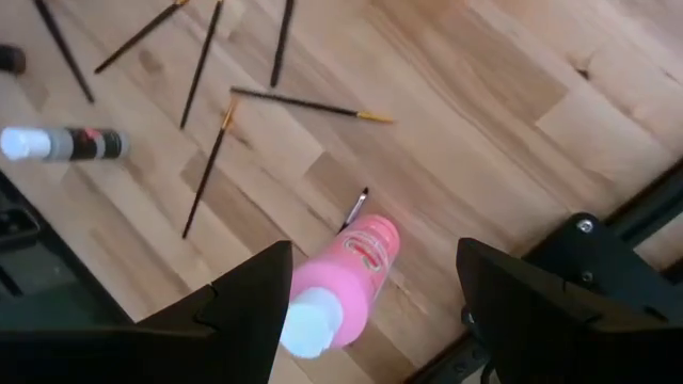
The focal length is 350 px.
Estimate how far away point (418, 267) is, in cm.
29.8
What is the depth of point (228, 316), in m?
0.062
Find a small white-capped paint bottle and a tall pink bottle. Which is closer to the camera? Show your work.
Small white-capped paint bottle: at (60, 144), depth ≈ 30.7 cm
Tall pink bottle: at (337, 282), depth ≈ 17.3 cm
Comparison: 17.3 < 30.7
Answer: tall pink bottle
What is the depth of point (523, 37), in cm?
25.8
